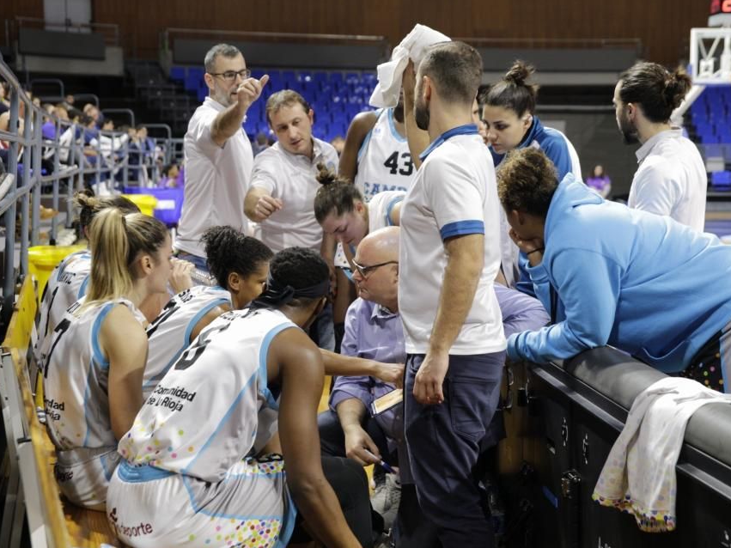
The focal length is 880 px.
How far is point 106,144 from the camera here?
11717mm

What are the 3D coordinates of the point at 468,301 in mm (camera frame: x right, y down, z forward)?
(259, 68, 2203)

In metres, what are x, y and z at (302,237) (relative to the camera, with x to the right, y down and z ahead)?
(-0.30, -0.17, 4.22)

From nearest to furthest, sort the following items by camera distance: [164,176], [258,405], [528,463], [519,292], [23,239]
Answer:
[258,405], [528,463], [519,292], [23,239], [164,176]

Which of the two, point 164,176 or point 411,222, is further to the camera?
point 164,176

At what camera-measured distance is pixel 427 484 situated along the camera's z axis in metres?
2.40

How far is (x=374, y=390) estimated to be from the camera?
10.6 ft

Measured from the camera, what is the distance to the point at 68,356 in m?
2.47

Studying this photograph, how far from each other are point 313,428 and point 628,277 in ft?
3.16

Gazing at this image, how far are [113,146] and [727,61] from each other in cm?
1219

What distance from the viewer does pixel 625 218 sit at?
7.86 ft

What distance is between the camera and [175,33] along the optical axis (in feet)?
69.6

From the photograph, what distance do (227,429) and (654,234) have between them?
4.18 ft

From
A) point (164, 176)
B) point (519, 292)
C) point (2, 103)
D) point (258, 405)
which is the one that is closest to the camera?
point (258, 405)

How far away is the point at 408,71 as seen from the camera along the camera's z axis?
9.49 ft

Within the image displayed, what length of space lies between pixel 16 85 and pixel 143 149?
408 inches

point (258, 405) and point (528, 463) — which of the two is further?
point (528, 463)

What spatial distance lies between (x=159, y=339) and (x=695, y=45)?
55.8ft

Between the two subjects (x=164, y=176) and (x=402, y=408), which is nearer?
(x=402, y=408)

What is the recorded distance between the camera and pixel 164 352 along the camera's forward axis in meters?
2.76

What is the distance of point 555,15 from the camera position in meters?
22.4

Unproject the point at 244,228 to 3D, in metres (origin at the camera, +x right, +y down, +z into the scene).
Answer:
(-0.55, -0.21, 3.98)

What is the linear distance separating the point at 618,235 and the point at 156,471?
4.43ft
